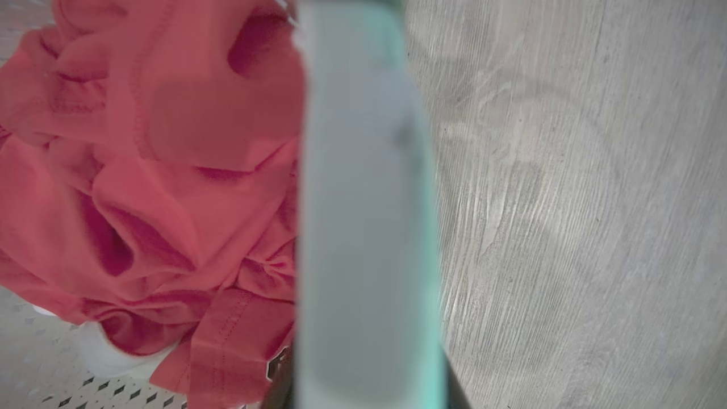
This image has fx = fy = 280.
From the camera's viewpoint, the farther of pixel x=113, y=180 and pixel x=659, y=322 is pixel x=659, y=322.
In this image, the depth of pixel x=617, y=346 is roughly 284 millimeters.
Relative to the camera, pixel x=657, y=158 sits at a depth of 247 millimeters.
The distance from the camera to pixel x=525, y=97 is 256 millimeters.
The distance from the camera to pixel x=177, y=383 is 178 millimeters.
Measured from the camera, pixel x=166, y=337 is 195 millimeters away.
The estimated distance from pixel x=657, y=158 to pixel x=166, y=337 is 439 millimeters.
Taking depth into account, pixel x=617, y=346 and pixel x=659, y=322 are 47 millimeters apart.
